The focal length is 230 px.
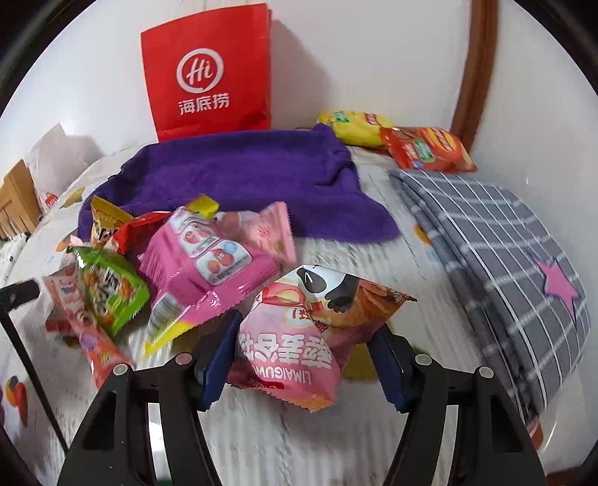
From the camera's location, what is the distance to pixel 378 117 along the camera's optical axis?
394 mm

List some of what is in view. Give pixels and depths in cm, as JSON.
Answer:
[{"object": "purple towel", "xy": [243, 176], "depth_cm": 28.8}, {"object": "pink panda packet", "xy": [299, 337], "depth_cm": 8.2}, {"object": "table", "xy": [373, 430], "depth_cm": 10.6}, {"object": "red bag", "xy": [209, 70], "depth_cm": 26.4}]

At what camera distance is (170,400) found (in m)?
0.051

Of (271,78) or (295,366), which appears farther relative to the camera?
(271,78)

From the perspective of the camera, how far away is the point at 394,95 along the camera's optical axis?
1.344 ft

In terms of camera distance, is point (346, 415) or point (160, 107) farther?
point (160, 107)

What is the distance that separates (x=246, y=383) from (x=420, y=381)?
70 mm

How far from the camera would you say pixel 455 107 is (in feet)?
1.346

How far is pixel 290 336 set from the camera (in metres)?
0.082

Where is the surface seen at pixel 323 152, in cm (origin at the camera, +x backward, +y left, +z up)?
(-30.7, -3.0, 14.6)

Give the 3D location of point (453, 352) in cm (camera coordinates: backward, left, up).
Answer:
(-14.0, -11.7, -7.6)

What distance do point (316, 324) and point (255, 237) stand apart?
10.9 cm

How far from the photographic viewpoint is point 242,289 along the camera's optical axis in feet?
0.367

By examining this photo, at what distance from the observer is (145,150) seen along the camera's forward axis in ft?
1.014

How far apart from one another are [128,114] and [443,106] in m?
0.790

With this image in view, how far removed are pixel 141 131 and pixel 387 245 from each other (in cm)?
60.6

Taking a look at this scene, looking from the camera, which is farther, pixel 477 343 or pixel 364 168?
pixel 364 168

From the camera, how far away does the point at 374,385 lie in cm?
12.7
